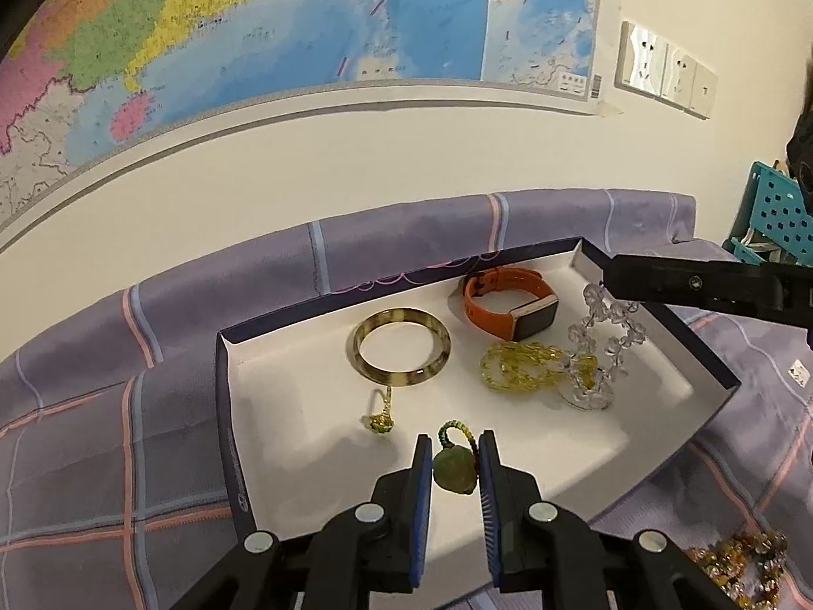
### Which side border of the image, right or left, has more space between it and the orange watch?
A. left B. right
A

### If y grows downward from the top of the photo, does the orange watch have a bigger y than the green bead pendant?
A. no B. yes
A

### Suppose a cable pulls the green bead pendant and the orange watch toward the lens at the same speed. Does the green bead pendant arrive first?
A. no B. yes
B

